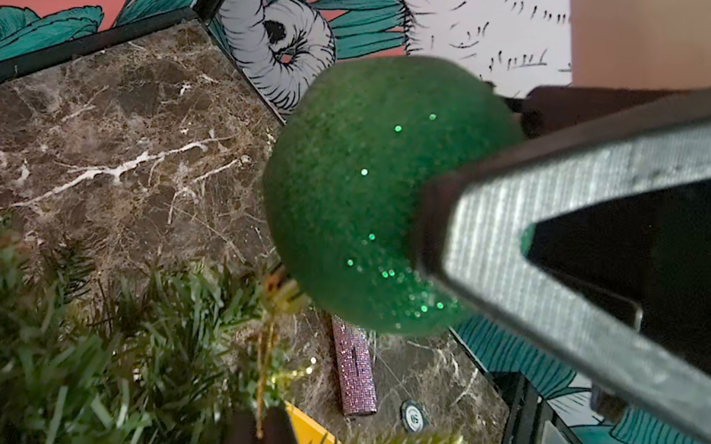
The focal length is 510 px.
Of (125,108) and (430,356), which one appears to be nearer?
(125,108)

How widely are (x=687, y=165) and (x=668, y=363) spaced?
0.029m

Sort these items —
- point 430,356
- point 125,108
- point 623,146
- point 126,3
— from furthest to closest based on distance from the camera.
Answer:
point 430,356 → point 126,3 → point 125,108 → point 623,146

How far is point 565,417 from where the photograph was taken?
872 millimetres

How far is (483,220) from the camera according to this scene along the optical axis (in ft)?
0.267

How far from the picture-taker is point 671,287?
0.342 ft

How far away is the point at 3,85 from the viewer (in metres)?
0.482

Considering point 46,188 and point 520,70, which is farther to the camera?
point 520,70

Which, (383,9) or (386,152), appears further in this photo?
(383,9)

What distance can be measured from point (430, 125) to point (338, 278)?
0.100ft

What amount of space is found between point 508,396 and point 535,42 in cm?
47.3

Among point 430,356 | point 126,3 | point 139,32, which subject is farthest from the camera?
point 430,356

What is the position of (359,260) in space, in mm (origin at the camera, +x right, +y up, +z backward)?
(0, -6, -94)

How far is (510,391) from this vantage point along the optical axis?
83.5cm

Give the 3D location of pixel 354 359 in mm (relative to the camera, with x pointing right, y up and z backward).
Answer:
(-8, -142, -617)

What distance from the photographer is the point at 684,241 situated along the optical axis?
102 millimetres

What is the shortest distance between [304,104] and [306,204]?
20 mm

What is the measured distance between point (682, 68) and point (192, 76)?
64.3 centimetres

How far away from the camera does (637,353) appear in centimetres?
9.3

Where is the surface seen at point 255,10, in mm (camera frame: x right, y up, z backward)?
(-160, 316, -765)

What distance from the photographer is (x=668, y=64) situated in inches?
5.27

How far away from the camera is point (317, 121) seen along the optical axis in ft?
0.314

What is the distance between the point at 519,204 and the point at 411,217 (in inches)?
0.67
